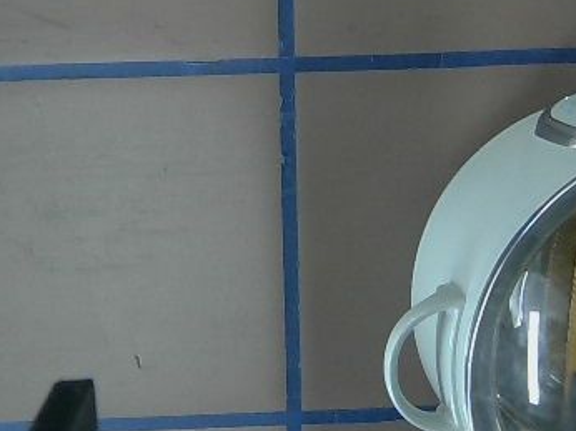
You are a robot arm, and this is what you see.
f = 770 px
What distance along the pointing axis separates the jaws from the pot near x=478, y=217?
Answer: Still 25cm.
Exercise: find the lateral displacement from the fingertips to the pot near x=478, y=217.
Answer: I'd say 10cm right.
